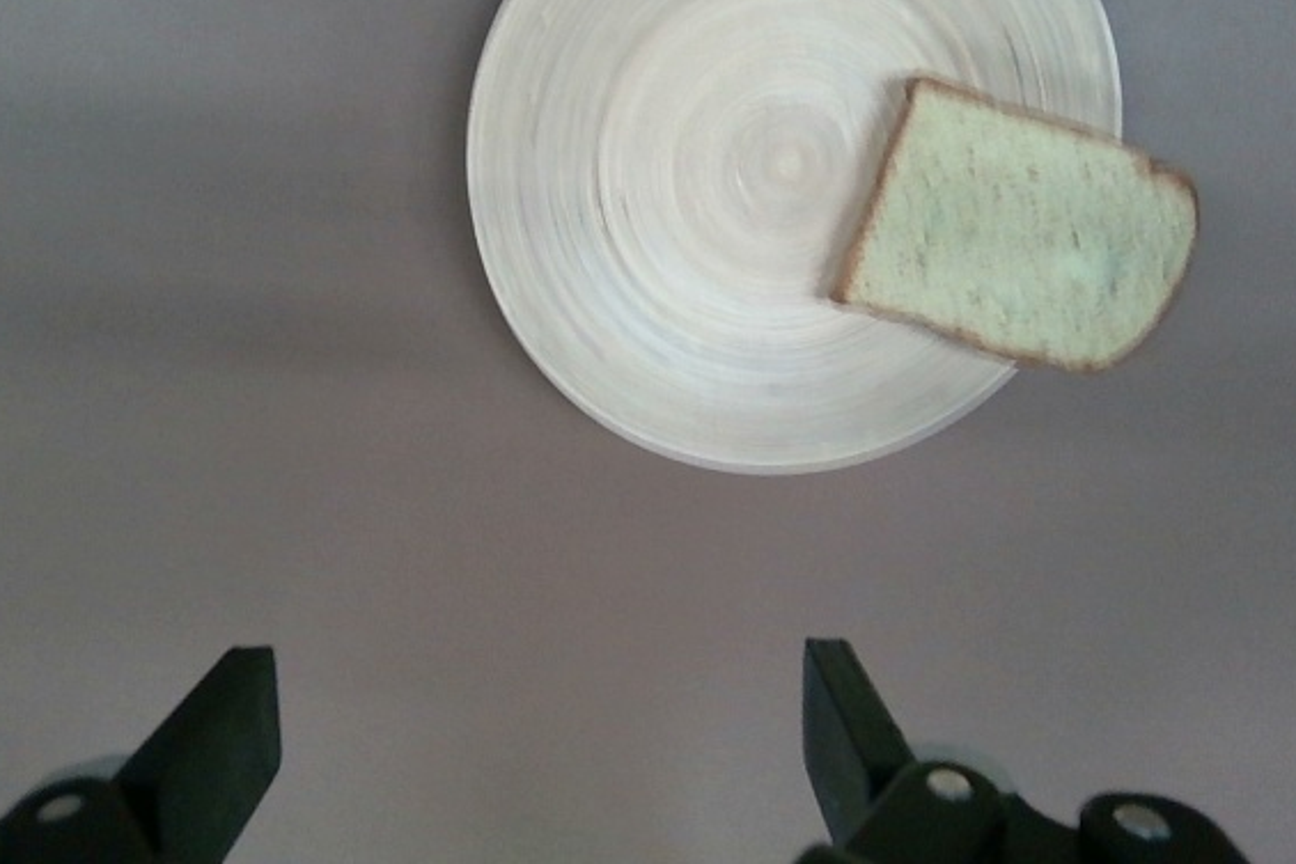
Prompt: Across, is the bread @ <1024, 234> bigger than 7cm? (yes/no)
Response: yes

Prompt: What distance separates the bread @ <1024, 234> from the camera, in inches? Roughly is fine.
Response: 16in

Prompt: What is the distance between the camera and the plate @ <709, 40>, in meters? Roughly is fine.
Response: 0.41m

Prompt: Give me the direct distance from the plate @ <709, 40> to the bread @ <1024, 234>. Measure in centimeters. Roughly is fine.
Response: 17cm

